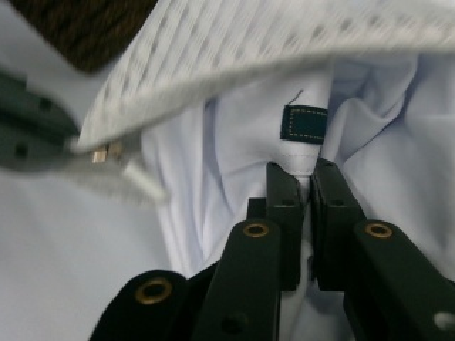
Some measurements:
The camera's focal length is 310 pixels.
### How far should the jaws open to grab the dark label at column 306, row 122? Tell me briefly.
Approximately 1.3 centimetres.

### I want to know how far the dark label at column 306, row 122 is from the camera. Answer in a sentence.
The camera is 9.3 centimetres from the dark label at column 306, row 122.

